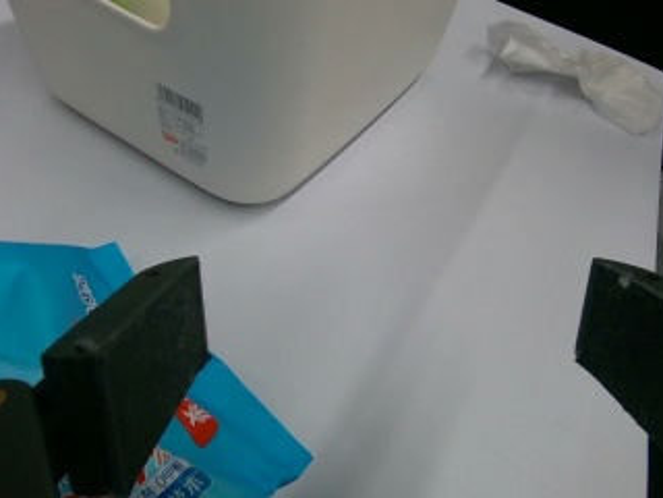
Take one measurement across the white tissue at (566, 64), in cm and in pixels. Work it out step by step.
True size: about 17.2 cm
Edges: (490, 25), (661, 114)
Apparent size = sqrt((661 - 490)^2 + (114 - 25)^2) = 193 px
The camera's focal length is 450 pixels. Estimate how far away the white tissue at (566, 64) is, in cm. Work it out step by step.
Distance from the camera = focal length * true size / apparent size = 450 * 17.2 / 193 = 40.1 cm
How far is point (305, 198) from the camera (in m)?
0.254
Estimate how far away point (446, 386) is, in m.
0.201
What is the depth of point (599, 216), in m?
0.301
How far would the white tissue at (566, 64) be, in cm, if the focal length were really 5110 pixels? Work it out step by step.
Distance from the camera = focal length * true size / apparent size = 5110 * 17.2 / 193 = 455.4 cm
